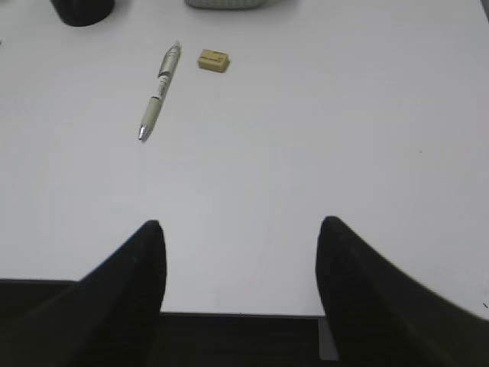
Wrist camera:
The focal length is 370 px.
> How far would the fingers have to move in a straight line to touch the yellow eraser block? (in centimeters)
about 35.1 cm
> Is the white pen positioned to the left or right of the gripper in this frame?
left
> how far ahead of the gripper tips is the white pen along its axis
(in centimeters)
about 35.4 cm
